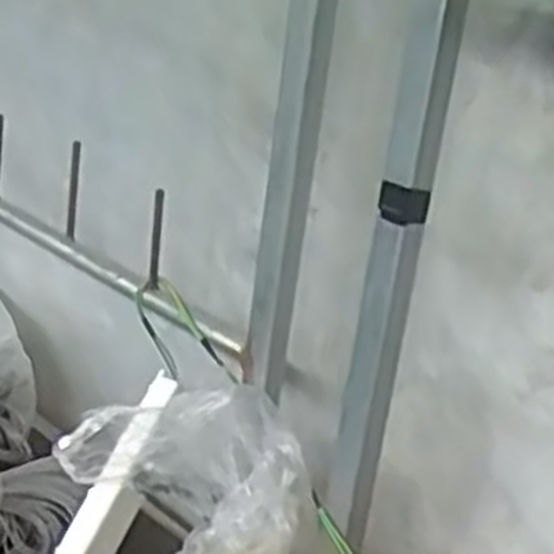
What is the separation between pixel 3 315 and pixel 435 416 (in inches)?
19.79

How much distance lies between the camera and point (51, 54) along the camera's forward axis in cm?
120.2

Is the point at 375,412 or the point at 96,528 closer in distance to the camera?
the point at 375,412

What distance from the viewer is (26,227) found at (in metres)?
1.049

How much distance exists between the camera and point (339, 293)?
2.899ft

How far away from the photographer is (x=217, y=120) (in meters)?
0.965

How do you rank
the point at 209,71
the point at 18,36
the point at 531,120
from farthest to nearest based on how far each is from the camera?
1. the point at 18,36
2. the point at 209,71
3. the point at 531,120

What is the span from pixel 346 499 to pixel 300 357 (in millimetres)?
140

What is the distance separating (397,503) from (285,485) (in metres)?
0.119

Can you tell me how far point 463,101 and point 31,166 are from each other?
0.693 metres

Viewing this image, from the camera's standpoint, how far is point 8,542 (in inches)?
35.70

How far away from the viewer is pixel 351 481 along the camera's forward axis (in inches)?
31.38

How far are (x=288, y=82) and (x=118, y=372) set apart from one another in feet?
1.938

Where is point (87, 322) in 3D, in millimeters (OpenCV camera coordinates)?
(-228, 55, 1219)

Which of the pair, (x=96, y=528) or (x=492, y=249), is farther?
(x=96, y=528)

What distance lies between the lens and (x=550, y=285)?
0.733 metres

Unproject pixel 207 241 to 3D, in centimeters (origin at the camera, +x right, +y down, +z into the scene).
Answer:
(-6.9, -3.6, 102.0)

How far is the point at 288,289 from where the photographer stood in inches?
33.36

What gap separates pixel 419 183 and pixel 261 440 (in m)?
0.256

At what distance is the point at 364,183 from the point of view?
0.854 m

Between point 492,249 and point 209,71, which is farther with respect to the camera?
point 209,71

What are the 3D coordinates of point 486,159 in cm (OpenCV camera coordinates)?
(15.0, -8.5, 74.9)

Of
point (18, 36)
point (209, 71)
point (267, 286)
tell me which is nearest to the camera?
point (267, 286)
